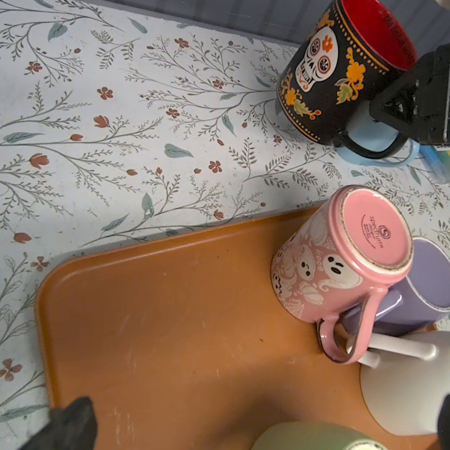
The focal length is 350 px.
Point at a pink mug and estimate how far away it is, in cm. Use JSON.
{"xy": [346, 255], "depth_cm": 26.3}
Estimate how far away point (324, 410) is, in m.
0.317
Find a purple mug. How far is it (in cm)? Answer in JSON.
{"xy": [421, 298], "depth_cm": 31.2}
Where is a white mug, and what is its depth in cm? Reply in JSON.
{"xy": [425, 366], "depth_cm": 28.8}
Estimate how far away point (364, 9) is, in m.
0.361
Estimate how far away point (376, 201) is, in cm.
30.2
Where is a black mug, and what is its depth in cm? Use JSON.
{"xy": [356, 53], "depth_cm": 31.7}
